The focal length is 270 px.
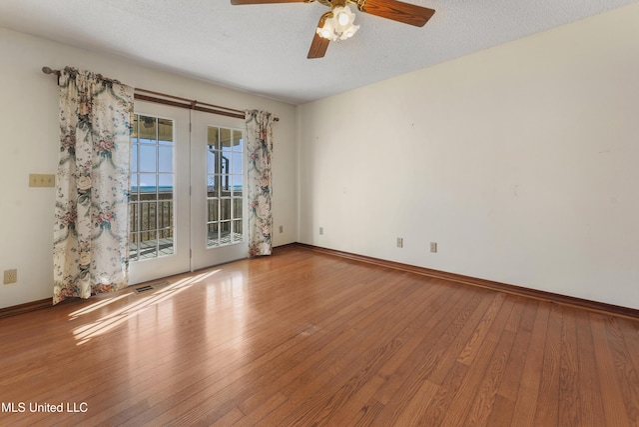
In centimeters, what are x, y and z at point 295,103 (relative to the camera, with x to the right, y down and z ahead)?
(-43, -191, 475)

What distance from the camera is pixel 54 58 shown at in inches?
101

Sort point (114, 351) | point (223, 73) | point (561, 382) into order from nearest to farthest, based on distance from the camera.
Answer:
point (561, 382) < point (114, 351) < point (223, 73)

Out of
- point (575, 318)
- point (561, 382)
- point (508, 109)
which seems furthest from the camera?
point (508, 109)

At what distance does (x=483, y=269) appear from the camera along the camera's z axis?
9.93 ft

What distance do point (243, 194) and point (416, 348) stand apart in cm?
319

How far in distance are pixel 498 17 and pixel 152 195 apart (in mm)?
3907

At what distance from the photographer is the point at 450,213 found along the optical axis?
3.22 m

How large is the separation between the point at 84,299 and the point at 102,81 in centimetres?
217

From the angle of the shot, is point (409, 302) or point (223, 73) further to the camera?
point (223, 73)

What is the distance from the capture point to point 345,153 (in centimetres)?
423

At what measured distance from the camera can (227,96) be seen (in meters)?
3.88

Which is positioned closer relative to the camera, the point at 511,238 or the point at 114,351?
the point at 114,351

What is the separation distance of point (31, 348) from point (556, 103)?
4.70 m

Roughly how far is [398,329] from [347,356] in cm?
55

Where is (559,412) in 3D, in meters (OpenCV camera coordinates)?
(1.19, 0.98, 1.35)

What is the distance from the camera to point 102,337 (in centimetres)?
202

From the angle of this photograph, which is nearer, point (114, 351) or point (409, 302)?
point (114, 351)

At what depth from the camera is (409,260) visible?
3.58 meters

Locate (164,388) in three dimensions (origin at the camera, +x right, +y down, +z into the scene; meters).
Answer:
(-0.86, 0.97, 1.51)

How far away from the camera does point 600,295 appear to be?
2424mm

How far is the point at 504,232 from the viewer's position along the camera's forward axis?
2873 millimetres

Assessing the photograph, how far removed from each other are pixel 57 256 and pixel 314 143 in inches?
140
